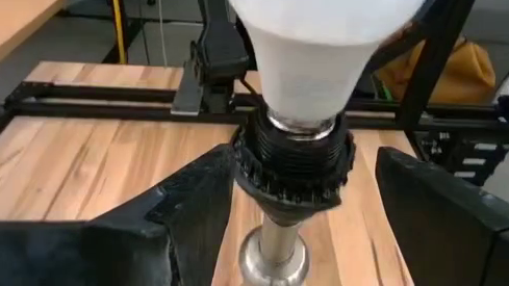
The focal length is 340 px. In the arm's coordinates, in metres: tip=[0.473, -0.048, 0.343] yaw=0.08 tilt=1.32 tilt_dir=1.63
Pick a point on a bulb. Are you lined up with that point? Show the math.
Bulb: pixel (330, 6)
Where the gripper would land, going straight down: (296, 160)
Gap right in the image: about 0.001 m
Gap up in the image: about -0.005 m, after correcting for the viewing angle (in raw pixels, the point is above the landing spot)
Image right, in the arm's axes = (cos(yaw), sin(yaw)) = (cos(0.08), sin(0.08)) = (0.997, 0.080)
Image up, in the arm's axes = (-sin(yaw), cos(yaw)) = (-0.080, 0.997)
Move = gap right * image right + gap up * image up = 0.001 * (0.997, 0.080) + (-0.005) * (-0.080, 0.997) = (0.001, -0.005) m
New position = tip + move = (0.473, -0.048) + (0.001, -0.005) = (0.474, -0.053) m
Length of the move = sqrt(0.001^2 + (-0.005)^2) = 0.005 m
Lined up (within 0.02 m)? 0.005 < 0.02, so yes
